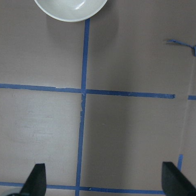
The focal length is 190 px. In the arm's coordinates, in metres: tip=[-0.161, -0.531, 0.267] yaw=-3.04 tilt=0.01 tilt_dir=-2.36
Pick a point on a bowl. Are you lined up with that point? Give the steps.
Bowl: at (70, 8)
Spot straight below the gripper: (92, 111)
Gap right in the picture ~ -0.043 m
Gap up in the picture ~ 0.218 m
Picture right, in the arm's axes = (cos(yaw), sin(yaw)) = (cos(-3.04), sin(-3.04)) = (-0.995, -0.101)
Picture up, in the arm's axes = (-sin(yaw), cos(yaw)) = (0.101, -0.995)
Move = gap right * picture right + gap up * picture up = -0.043 * (-0.995, -0.101) + 0.218 * (0.101, -0.995) = (0.065, -0.213) m
Target = tip + move = (-0.161, -0.531) + (0.065, -0.213) = (-0.096, -0.744) m
Length of the move = sqrt(0.065**2 + (-0.213)**2) = 0.223 m
Lined up (within 0.02 m)? 0.223 >= 0.02, so no
